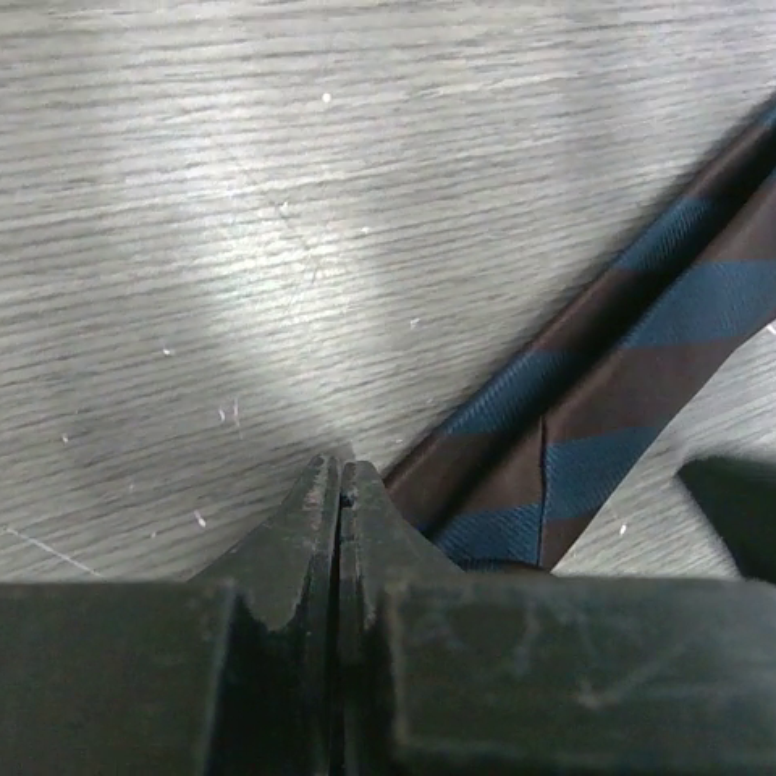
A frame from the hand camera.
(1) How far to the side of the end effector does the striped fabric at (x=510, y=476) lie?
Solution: 1.6 in right
